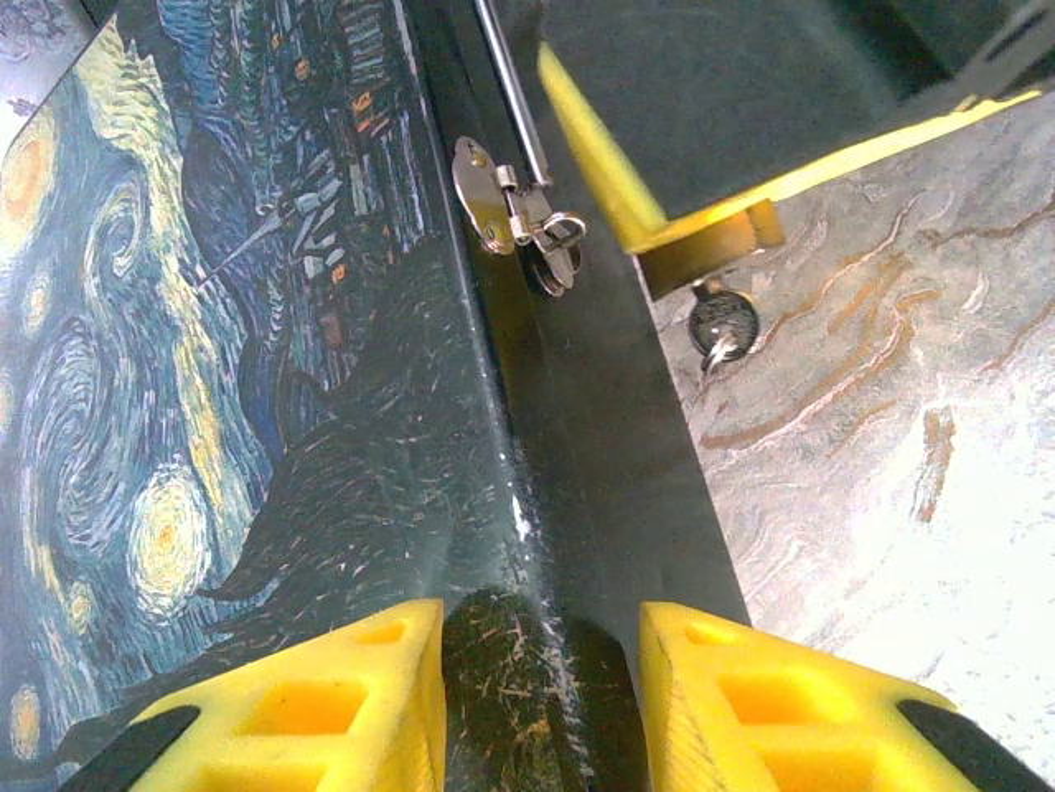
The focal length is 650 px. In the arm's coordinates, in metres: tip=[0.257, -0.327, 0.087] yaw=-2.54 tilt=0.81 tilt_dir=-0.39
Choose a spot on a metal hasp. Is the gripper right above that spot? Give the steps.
Metal hasp: pixel (511, 215)
Going straight down, the gripper lands at: (537, 636)
Gap right in the image ≈ 0.005 m (measured parallel to the ground, though from here the point appears left of the landing spot)
Gap up in the image ≈ 0.058 m
Image right, in the arm's axes = (cos(yaw), sin(yaw)) = (cos(-2.54), sin(-2.54)) = (-0.824, -0.566)
Image up, in the arm's axes = (-sin(yaw), cos(yaw)) = (0.566, -0.824)
Move = gap right * image right + gap up * image up = 0.005 * (-0.824, -0.566) + 0.058 * (0.566, -0.824) = (0.029, -0.051) m
Target = tip + move = (0.257, -0.327) + (0.029, -0.051) = (0.286, -0.378) m
Distance to move = sqrt(0.029^2 + (-0.051)^2) = 0.059 m
Lined up (within 0.02 m)? 0.059 >= 0.02, so no
